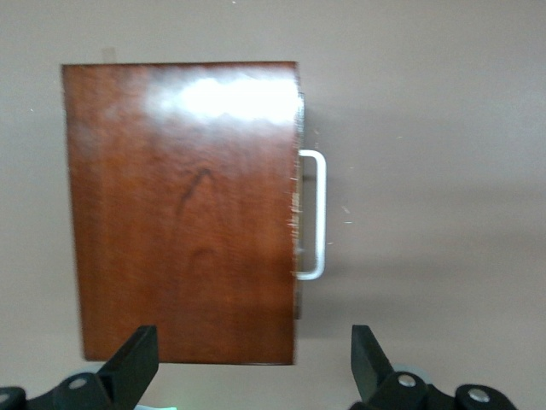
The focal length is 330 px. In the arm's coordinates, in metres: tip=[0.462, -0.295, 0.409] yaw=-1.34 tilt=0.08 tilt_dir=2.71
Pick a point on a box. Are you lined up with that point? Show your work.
Box: pixel (183, 214)
Going straight down, the gripper lands at: (275, 237)
Error right in the image ≈ -0.102 m
Error up in the image ≈ 0.026 m
Image right, in the arm's axes = (cos(yaw), sin(yaw)) = (cos(-1.34), sin(-1.34)) = (0.229, -0.973)
Image up, in the arm's axes = (-sin(yaw), cos(yaw)) = (0.973, 0.229)
Move = error right · image right + error up · image up = -0.102 · (0.229, -0.973) + 0.026 · (0.973, 0.229) = (0.002, 0.105) m
Target = tip + move = (0.462, -0.295) + (0.002, 0.105) = (0.464, -0.190) m
Distance to move = √(0.002² + 0.105²) = 0.105 m
Lined up (within 0.02 m)? 0.105 ≥ 0.02, so no
